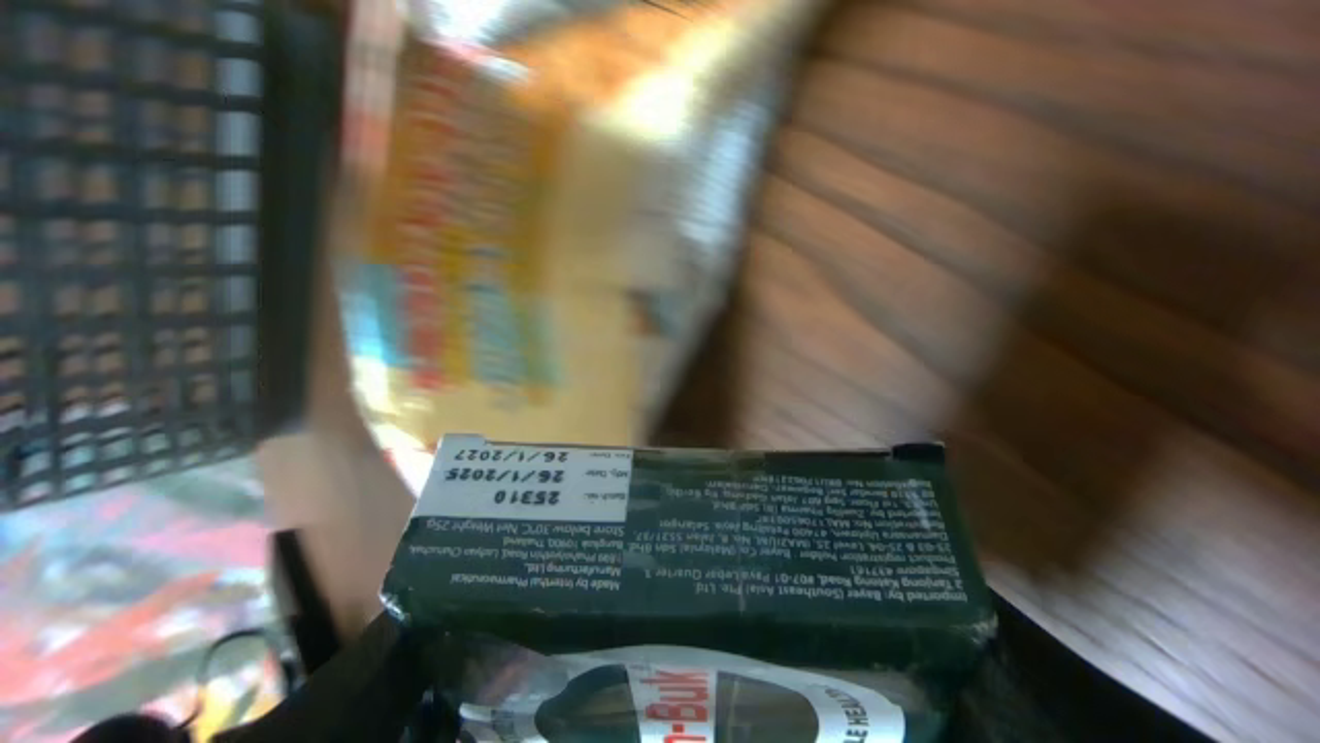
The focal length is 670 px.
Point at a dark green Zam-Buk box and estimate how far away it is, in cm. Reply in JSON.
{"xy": [786, 558], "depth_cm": 7.1}
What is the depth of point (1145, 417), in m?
0.106
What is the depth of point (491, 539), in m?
0.074
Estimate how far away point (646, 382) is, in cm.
16.8
